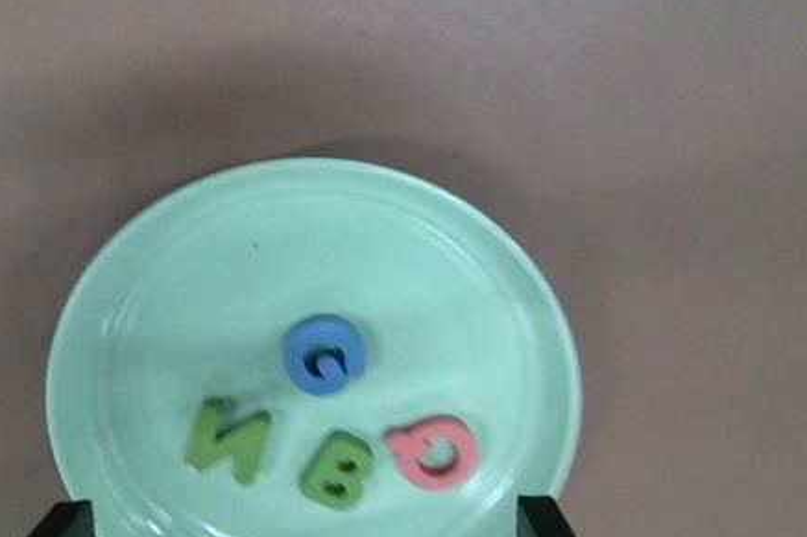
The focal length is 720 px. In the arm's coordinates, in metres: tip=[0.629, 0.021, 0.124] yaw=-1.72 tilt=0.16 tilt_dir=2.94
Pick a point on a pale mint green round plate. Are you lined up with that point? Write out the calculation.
Pale mint green round plate: at (183, 310)
Going straight down, the gripper lands at: (324, 324)
Error right in the picture ≈ -0.054 m
Error up in the picture ≈ 0.005 m
Picture right, in the arm's axes = (cos(yaw), sin(yaw)) = (cos(-1.72), sin(-1.72)) = (-0.149, -0.989)
Picture up, in the arm's axes = (-sin(yaw), cos(yaw)) = (0.989, -0.149)
Move = error right × picture right + error up × picture up = -0.054 × (-0.149, -0.989) + 0.005 × (0.989, -0.149) = (0.013, 0.053) m
Goal = tip + move = (0.629, 0.021) + (0.013, 0.053) = (0.642, 0.074) m
Length of the move = √(0.013² + 0.053²) = 0.055 m
Lined up (within 0.02 m)? 0.055 ≥ 0.02, so no
